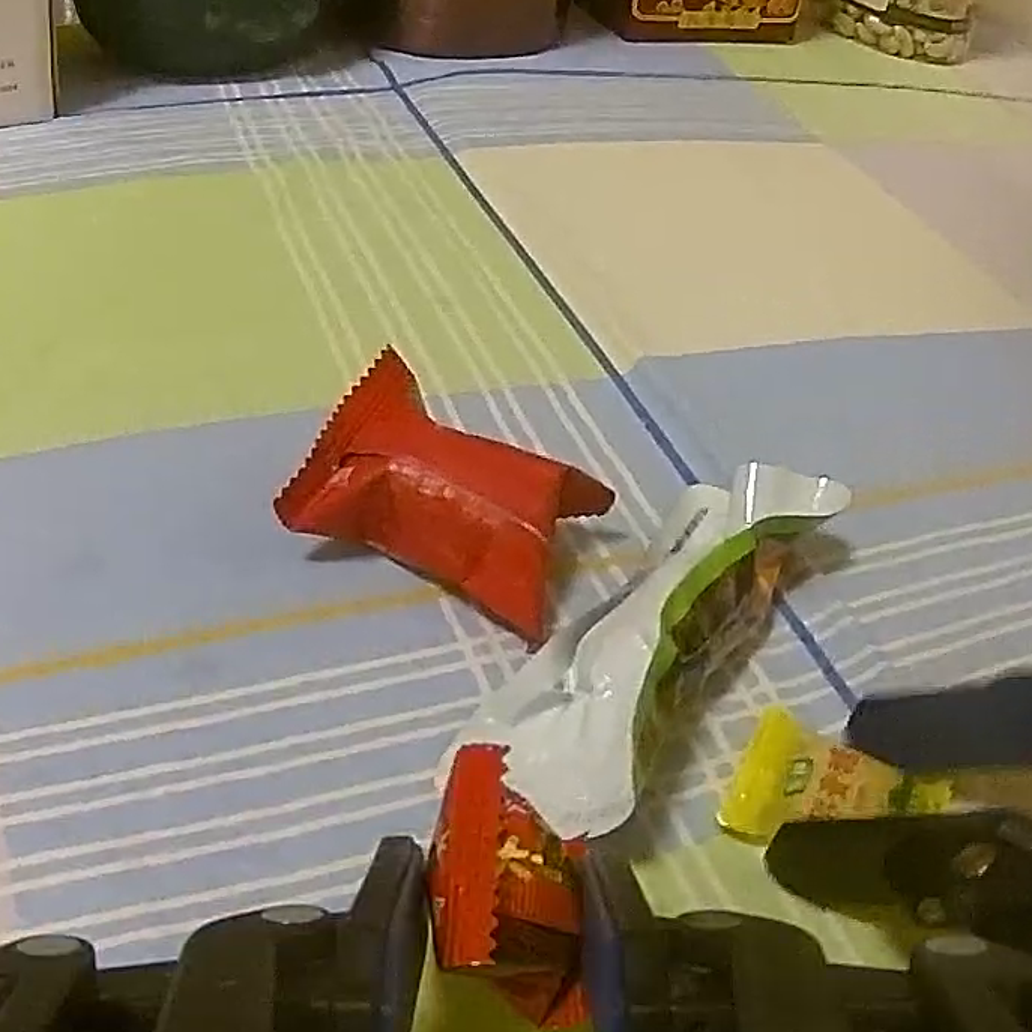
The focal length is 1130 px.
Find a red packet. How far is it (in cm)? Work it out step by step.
Position in the image: (466, 509)
Edge pixels: (324, 428), (548, 572)
Size in pixels = sqrt((548 - 324)^2 + (572 - 428)^2) = 266 px
Real size: about 5.9 cm
Distance = focal length * real size / size in pixels = 1130 * 5.9 / 266 = 25.1 cm
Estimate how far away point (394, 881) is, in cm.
12.6
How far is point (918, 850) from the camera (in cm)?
17.2
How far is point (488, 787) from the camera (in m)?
0.15
